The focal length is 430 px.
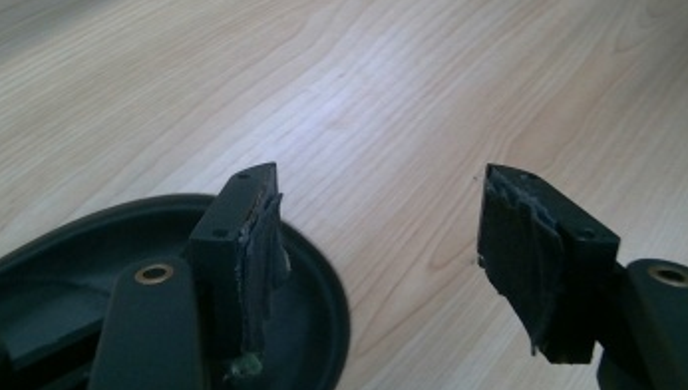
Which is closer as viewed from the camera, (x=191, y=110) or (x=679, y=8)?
(x=191, y=110)

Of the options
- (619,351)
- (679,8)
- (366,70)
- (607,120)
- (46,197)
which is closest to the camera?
(619,351)

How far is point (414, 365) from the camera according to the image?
0.177 metres

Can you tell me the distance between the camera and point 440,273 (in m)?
0.192

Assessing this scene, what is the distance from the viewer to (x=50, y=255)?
153 mm

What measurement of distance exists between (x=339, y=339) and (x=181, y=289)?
11.4 cm

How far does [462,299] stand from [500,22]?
0.529ft

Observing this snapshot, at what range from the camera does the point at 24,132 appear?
176mm

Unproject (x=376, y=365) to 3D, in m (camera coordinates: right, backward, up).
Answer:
(0.013, -0.174, -0.068)

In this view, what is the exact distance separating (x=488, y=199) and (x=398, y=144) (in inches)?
4.37

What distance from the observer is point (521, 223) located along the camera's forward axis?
0.087m

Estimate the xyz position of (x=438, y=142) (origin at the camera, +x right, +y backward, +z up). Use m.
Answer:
(0.047, -0.214, 0.026)

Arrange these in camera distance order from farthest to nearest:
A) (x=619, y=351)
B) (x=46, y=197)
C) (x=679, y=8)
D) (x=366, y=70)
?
(x=679, y=8), (x=366, y=70), (x=46, y=197), (x=619, y=351)

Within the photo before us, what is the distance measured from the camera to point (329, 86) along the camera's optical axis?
21.2 centimetres

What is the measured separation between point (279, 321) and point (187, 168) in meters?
0.076

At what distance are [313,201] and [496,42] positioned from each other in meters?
0.143

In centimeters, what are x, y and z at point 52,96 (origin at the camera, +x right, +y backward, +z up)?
(-12.6, -18.3, 4.3)

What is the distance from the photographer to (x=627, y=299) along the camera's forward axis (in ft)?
0.220

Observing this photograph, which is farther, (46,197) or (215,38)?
(215,38)

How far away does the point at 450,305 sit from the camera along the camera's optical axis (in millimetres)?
188

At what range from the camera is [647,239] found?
0.722 ft

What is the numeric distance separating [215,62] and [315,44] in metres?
0.050

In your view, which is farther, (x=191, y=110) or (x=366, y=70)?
(x=366, y=70)
